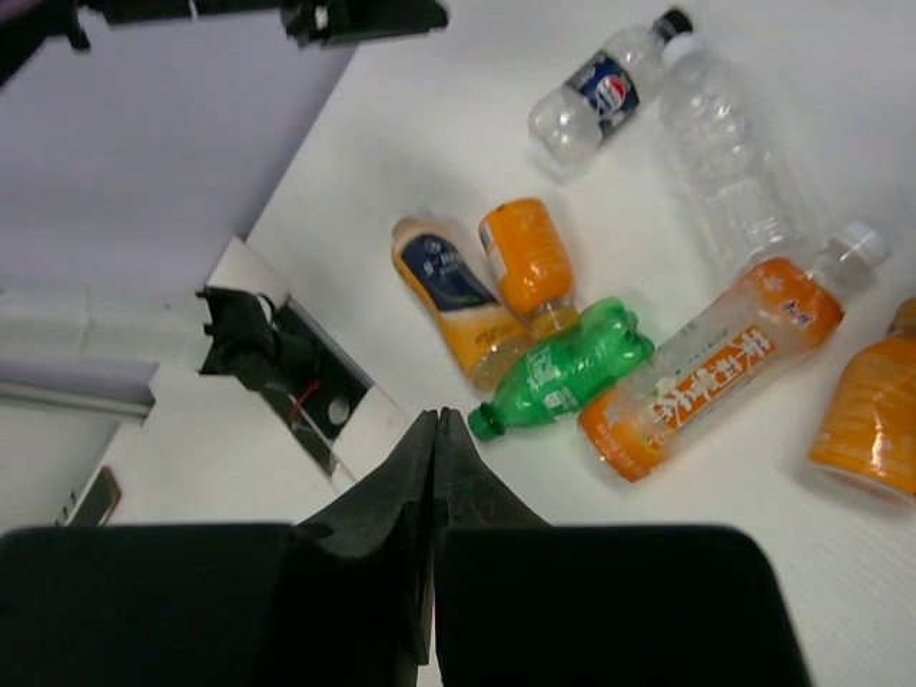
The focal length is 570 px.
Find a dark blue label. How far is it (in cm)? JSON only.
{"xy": [603, 82], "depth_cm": 46.0}
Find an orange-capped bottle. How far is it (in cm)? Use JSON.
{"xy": [520, 236], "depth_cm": 45.5}
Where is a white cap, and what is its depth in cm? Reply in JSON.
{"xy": [684, 43], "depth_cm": 43.7}
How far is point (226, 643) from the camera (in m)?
0.030
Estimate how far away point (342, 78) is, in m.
0.767
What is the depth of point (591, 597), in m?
0.031
